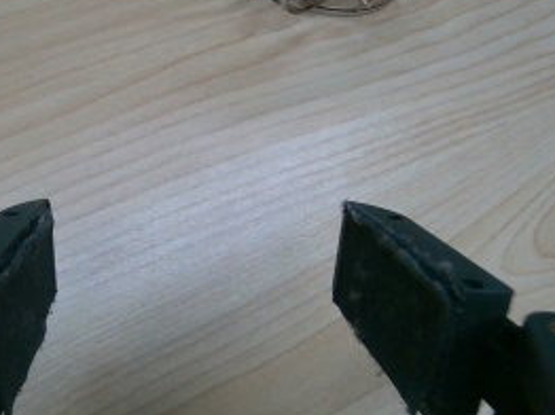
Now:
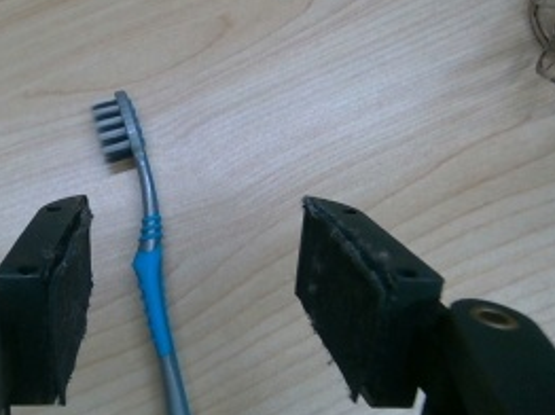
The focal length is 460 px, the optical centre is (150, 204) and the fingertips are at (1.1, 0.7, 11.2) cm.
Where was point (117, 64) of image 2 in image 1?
out of view
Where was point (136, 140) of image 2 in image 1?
out of view
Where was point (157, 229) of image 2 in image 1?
out of view
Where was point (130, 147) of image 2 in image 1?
out of view
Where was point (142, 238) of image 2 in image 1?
out of view
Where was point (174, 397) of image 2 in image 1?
out of view
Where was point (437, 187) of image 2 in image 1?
[162, 84]
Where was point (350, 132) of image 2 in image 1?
[82, 44]
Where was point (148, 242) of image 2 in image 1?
out of view
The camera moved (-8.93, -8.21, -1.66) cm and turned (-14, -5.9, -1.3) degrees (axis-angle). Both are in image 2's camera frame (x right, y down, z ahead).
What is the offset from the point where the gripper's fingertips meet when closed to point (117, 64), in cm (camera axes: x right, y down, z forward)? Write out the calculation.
In image 1: out of view, so can't triangulate
Depth ≈ 20.3 cm
Right of the camera = (x - centre x) * depth / focal length = (117 - 150) * 20.3 / 460 = -1.5 cm
Down from the camera = (y - centre y) * depth / focal length = (64 - 204) * 20.3 / 460 = -6.2 cm
From the fingertips = (right, down, depth) - fingertips = (-1.5, -6.2, 20.3) - (1.1, 0.7, 11.2) = (-2.6, -6.9, 9.1) cm
Between the fingers? no
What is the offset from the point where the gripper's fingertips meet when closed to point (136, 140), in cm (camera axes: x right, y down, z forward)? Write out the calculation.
In image 1: out of view, so can't triangulate
Depth ≈ 18.1 cm
Right of the camera = (x - centre x) * depth / focal length = (136 - 150) * 18.1 / 460 = -0.6 cm
Down from the camera = (y - centre y) * depth / focal length = (140 - 204) * 18.1 / 460 = -2.5 cm
From the fingertips = (right, down, depth) - fingertips = (-0.6, -2.5, 18.1) - (1.1, 0.7, 11.2) = (-1.7, -3.2, 6.9) cm
Between the fingers? no
